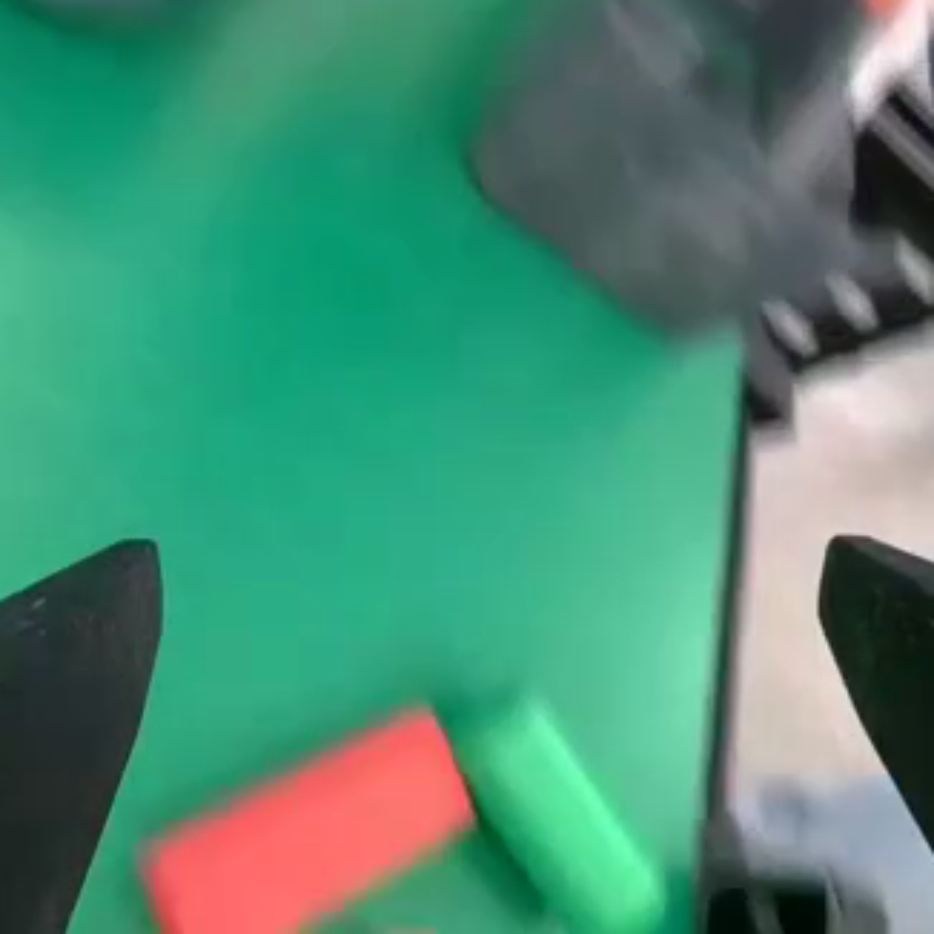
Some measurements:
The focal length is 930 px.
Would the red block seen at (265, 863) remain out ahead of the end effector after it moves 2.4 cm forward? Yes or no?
yes
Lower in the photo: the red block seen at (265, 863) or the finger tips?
the red block seen at (265, 863)
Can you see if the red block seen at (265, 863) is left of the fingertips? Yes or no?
yes
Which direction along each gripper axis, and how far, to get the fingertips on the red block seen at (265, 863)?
3.8 cm to the left, 9.4 cm down, 5.2 cm forward
